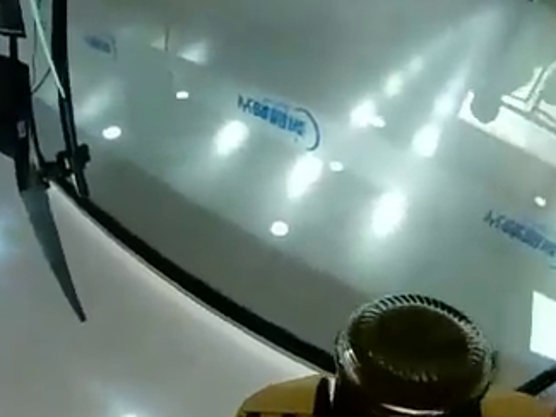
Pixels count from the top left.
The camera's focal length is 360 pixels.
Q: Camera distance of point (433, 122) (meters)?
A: 0.676 m
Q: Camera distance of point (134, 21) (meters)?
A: 0.982 m
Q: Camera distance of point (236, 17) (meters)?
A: 0.791 m
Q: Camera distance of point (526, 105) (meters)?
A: 0.547 m
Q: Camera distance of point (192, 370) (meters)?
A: 1.476 m
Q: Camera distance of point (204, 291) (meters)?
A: 1.650 m
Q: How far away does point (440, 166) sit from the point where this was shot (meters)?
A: 0.721 m
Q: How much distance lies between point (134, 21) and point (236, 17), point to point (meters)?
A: 0.437 m
